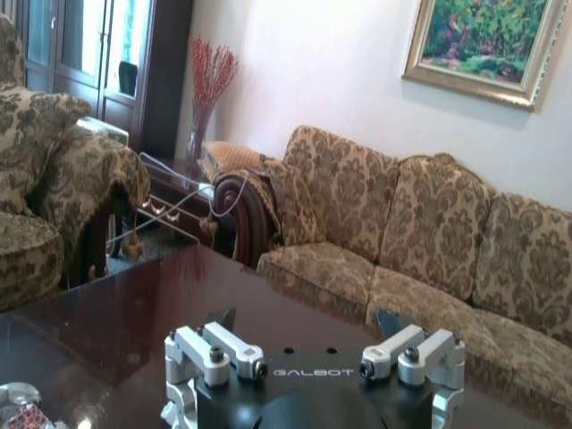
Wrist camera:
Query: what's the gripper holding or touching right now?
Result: It doesn't appear to be holding anything.
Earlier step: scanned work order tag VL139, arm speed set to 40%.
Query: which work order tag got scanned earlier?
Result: VL139
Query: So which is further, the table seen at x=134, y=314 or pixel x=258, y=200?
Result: pixel x=258, y=200
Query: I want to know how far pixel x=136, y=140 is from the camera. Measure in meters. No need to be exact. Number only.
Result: 2.2
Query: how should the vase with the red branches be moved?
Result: Grip the vase body gently and keep it upright so the thin branches don't snag or snap.
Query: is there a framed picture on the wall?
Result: Yes, there is.
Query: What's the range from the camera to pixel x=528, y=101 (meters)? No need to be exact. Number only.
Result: 1.8
